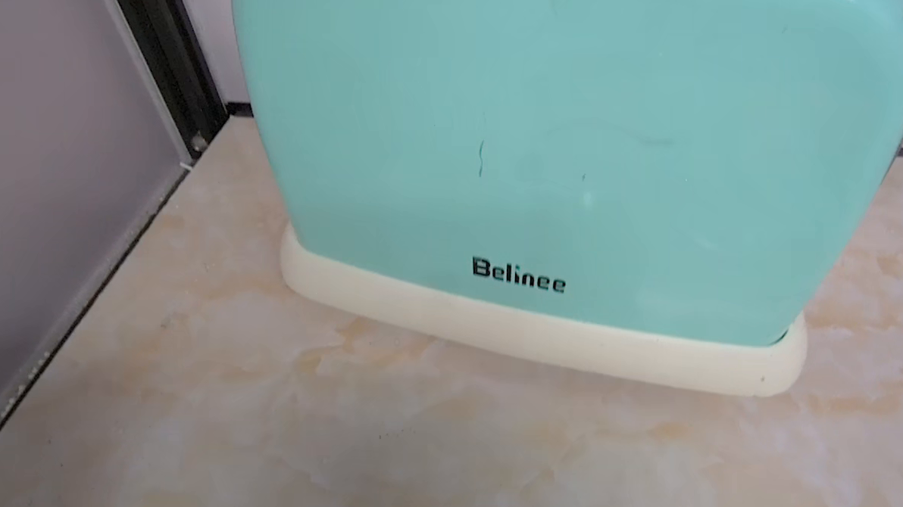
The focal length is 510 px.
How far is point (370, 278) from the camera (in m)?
0.254
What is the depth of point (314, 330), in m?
0.275
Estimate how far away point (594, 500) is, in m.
0.223
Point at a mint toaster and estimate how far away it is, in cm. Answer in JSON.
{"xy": [588, 71], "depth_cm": 15.9}
